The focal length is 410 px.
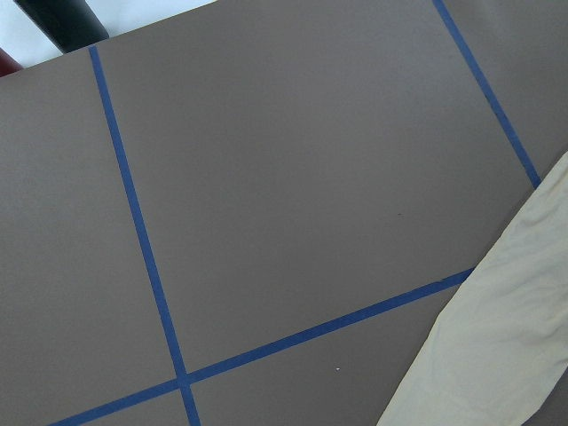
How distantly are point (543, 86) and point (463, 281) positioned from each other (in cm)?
23.6

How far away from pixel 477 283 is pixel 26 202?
0.481m

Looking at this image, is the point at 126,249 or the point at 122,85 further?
the point at 122,85

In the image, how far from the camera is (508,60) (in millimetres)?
457

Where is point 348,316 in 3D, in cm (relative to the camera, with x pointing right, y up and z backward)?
(6.2, -9.9, -40.4)

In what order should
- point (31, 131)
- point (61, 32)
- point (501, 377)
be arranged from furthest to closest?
1. point (61, 32)
2. point (31, 131)
3. point (501, 377)

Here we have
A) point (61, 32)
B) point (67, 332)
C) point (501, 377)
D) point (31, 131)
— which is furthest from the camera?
point (61, 32)

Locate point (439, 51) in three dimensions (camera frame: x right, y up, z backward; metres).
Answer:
(0.175, 0.186, -0.465)

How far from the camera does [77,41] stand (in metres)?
0.553

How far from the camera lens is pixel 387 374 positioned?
0.390 m

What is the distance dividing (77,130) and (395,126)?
1.171 ft

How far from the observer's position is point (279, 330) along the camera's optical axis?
0.405 metres

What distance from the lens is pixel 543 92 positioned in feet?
1.463

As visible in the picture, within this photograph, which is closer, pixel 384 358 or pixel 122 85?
pixel 384 358

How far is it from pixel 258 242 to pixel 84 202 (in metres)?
0.196

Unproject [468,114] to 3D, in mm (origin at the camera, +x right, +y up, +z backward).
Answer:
(198, 109, -445)

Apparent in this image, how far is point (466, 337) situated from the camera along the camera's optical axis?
0.391m

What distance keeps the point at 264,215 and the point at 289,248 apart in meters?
0.044

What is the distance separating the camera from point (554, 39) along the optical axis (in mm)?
460

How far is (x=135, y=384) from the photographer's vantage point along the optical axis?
0.401m

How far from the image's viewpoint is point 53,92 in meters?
0.484

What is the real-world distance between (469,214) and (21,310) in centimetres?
47.1
